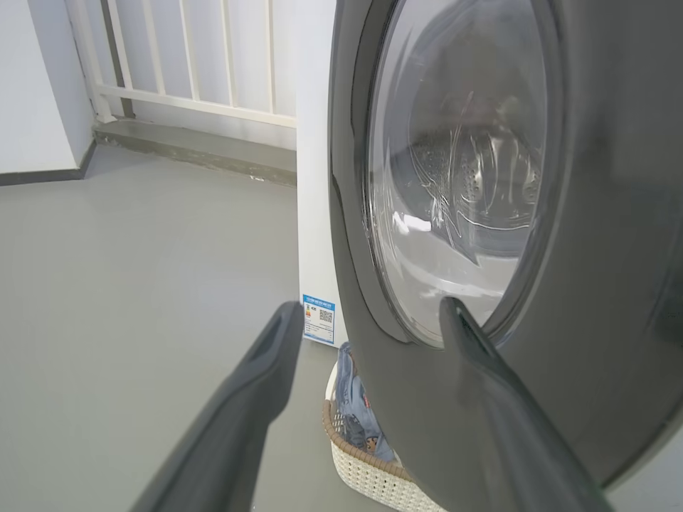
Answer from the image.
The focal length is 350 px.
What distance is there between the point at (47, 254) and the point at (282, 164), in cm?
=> 73.1 cm or so.
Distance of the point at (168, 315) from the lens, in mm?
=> I'd estimate 765 mm.
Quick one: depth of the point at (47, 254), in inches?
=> Estimated at 36.8 in.
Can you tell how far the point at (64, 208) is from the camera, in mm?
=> Estimated at 1139 mm.
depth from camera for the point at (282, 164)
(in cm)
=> 132.7 cm, roughly.
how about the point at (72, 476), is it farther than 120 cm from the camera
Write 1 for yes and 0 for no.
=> 0
